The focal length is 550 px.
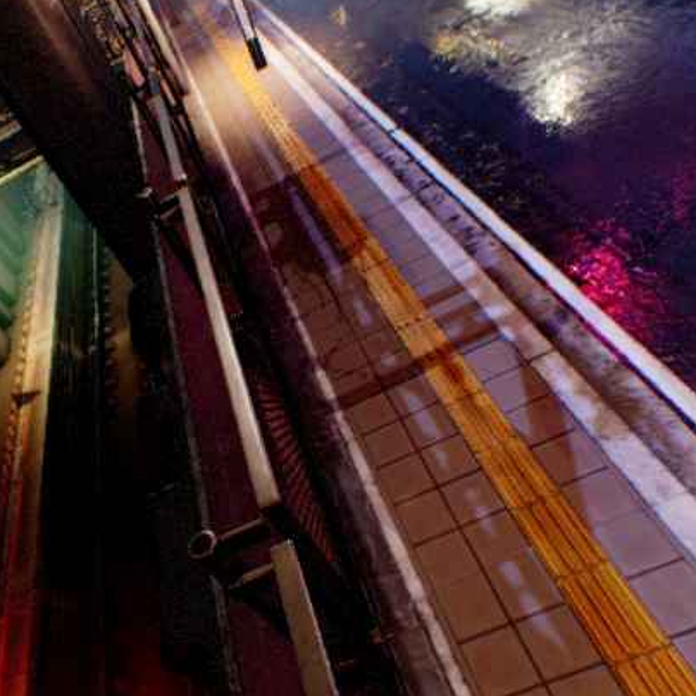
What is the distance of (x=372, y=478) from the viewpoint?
4.13m

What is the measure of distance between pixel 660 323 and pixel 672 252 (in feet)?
2.65

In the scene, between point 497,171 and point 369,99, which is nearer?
point 497,171

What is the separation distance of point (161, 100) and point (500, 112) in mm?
4729

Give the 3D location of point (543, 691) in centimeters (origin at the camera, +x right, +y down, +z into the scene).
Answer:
(104, 187, 292)

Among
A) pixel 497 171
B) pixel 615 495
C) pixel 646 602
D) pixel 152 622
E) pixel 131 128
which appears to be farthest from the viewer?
pixel 131 128

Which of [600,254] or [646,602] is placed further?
[600,254]

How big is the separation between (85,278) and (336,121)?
1914 cm

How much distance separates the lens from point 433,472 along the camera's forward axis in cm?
403

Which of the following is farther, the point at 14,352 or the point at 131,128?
the point at 14,352

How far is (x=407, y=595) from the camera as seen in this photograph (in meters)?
3.44

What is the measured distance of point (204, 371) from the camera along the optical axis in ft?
13.0

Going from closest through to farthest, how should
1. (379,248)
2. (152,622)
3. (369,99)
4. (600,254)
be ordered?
(600,254) → (379,248) → (369,99) → (152,622)

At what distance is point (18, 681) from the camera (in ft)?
32.4

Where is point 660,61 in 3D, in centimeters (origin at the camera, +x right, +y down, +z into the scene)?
(337, -309, 723)

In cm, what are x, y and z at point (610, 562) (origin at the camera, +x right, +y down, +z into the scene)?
(150, 127, 332)

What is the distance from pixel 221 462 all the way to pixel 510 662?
2.03 m

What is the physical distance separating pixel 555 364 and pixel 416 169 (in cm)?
372

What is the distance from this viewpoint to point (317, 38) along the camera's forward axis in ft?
38.0

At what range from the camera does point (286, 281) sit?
20.2 feet

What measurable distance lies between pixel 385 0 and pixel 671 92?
6.83m

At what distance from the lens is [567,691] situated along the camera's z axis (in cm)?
290

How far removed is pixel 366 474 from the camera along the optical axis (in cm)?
416
